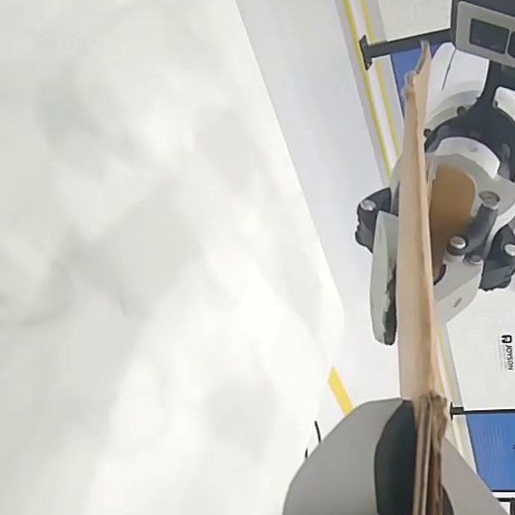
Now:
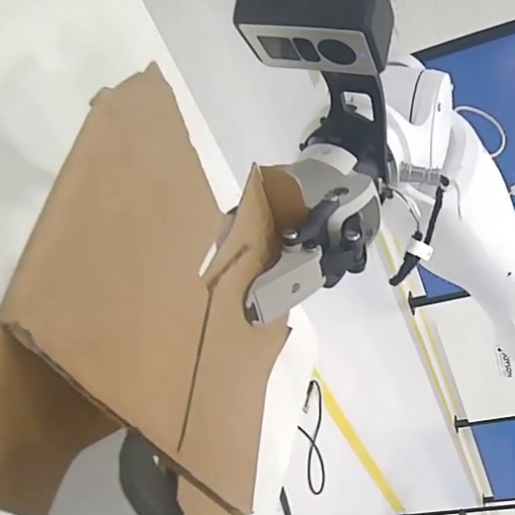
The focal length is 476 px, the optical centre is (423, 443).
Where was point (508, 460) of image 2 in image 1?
[499, 452]
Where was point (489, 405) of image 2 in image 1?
[486, 396]
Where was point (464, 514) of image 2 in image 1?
hidden
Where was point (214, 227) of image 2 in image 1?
moved
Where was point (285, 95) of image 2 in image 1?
[315, 57]
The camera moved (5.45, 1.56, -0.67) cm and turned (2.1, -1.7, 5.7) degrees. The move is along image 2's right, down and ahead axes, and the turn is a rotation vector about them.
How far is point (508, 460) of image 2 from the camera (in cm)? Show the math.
Match in image 1: (499, 452)
Lens distortion: small
With the camera's turn undone = (499, 452) rotated by (-2.1, 1.7, -5.7) degrees = (515, 461)
Parallax in x = 515 − 508 = 7 px, too small to triangulate
Depth by eye ≈ 428.9 cm
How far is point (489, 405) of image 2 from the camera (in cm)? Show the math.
Match in image 1: (486, 396)
Lens distortion: small
With the camera's turn undone = (486, 396) rotated by (-2.1, 1.7, -5.7) degrees = (496, 407)
Parallax in x = 496 − 489 = 7 px, too small to triangulate
Depth by eye ≈ 431.3 cm
